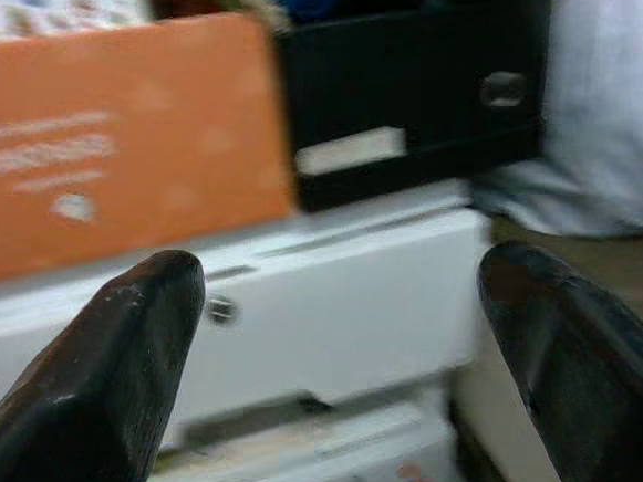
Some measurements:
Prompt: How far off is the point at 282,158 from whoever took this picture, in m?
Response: 0.31 metres.

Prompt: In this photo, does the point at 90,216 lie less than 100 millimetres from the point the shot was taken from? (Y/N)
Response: N.

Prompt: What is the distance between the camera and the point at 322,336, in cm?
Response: 38 centimetres.

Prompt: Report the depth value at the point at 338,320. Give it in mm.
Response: 371 millimetres.

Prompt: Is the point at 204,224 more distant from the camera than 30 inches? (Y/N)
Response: N.

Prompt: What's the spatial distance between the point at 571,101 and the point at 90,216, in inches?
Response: 15 inches.

